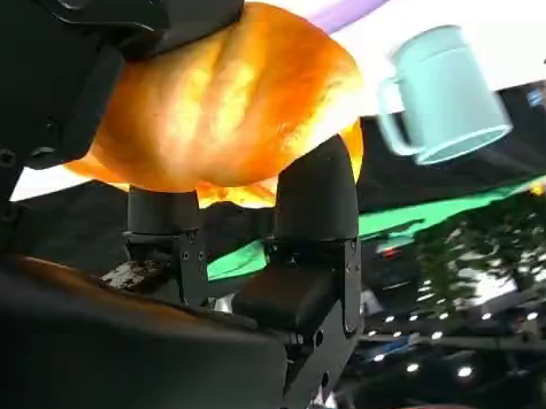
depth of the spot at (x=514, y=75)	54.0cm.
direct distance the mug at (x=440, y=91)–the spot at (x=394, y=94)	5.7cm.
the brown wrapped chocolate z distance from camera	Not in the image.
